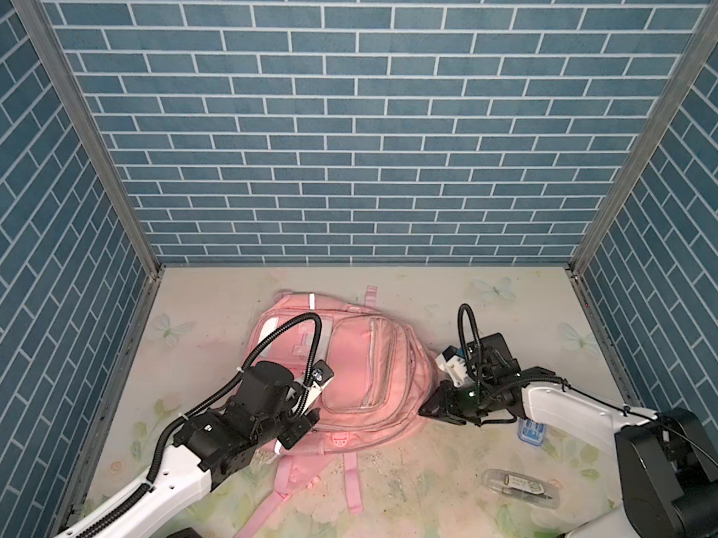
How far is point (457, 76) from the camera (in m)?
0.879
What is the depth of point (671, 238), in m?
0.923
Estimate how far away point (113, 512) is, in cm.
45.8
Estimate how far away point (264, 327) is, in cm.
103.4
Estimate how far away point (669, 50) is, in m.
0.849
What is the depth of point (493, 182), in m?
1.073
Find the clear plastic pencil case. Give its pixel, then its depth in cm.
(541, 492), 83.7 cm
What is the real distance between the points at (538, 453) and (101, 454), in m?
0.884
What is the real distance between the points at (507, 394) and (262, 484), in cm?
49.3
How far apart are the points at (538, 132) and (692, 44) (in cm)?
28.8
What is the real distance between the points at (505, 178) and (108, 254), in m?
0.962
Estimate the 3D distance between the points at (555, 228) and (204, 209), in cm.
91.4
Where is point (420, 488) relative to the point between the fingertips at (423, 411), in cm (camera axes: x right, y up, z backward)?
-1.2, -13.9, 3.6
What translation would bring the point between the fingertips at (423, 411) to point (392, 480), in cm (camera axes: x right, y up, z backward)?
-6.5, -12.7, 2.8
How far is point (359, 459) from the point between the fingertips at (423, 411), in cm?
15.9
